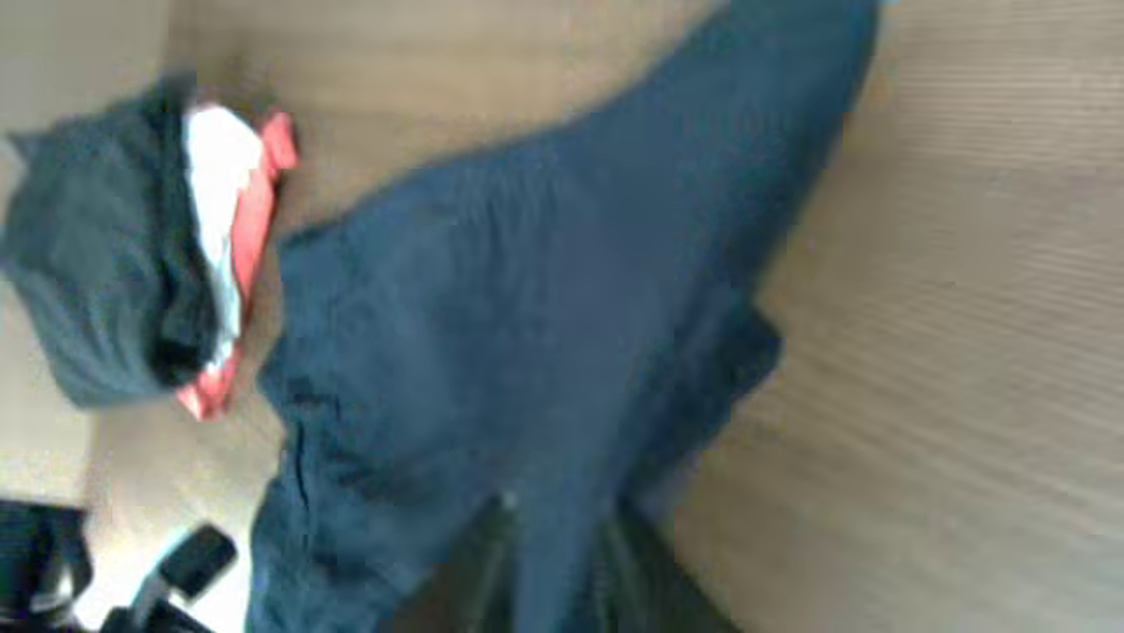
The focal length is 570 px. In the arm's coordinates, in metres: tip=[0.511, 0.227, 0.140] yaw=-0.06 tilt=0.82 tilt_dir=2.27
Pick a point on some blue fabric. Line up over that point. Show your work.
Blue fabric: pixel (529, 343)
Where the gripper would land: (791, 452)
Offset right in the picture ≈ -0.107 m
Offset up in the picture ≈ 0.043 m
Picture right, in the arm's axes = (cos(yaw), sin(yaw)) = (cos(-0.06), sin(-0.06)) = (0.998, -0.060)
Picture up, in the arm's axes = (-sin(yaw), cos(yaw)) = (0.060, 0.998)
Move = offset right · picture right + offset up · picture up = -0.107 · (0.998, -0.060) + 0.043 · (0.060, 0.998) = (-0.104, 0.049) m
Target = tip + move = (0.511, 0.227) + (-0.104, 0.049) = (0.407, 0.276) m
Length of the move = √((-0.104)² + 0.049²) = 0.115 m
Already lined up (within 0.02 m)? 0.115 ≥ 0.02, so no
